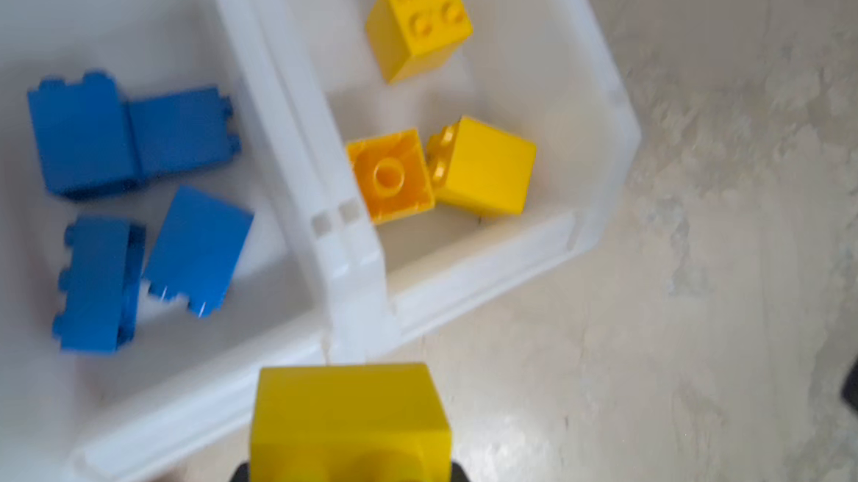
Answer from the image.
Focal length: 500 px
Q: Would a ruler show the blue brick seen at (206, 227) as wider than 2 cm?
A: yes
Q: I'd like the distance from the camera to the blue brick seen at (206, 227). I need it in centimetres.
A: about 19.4 cm
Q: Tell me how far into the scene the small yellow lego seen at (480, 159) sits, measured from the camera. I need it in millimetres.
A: about 221 mm
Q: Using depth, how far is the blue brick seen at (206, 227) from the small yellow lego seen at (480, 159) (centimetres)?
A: about 12.0 cm
